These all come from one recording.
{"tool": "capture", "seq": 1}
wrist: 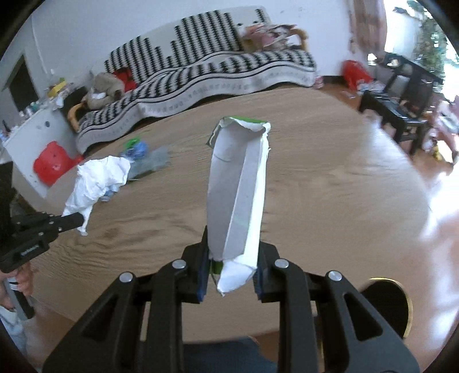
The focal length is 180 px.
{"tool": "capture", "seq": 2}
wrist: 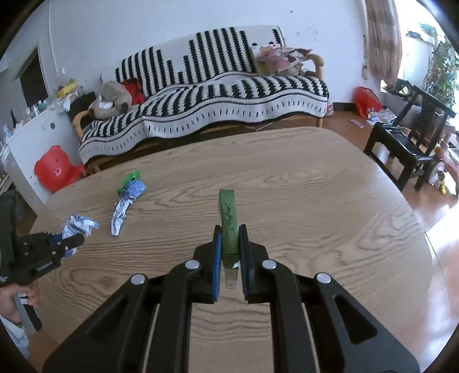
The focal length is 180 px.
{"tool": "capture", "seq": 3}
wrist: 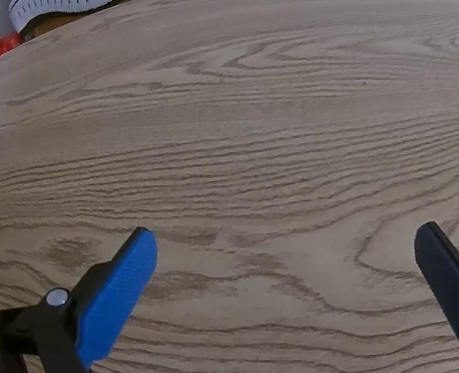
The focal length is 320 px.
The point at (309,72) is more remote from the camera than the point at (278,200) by 5.1cm.
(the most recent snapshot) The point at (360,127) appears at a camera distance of 20.0cm.
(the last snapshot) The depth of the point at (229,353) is 14.9cm.
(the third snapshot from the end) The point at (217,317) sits 15.3cm from the camera.
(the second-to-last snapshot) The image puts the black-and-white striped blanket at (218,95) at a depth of 82.0cm.
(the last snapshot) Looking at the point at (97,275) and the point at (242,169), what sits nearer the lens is the point at (97,275).
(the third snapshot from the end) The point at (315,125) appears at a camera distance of 32.9cm.
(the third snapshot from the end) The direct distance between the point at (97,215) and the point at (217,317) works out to 31.4cm.
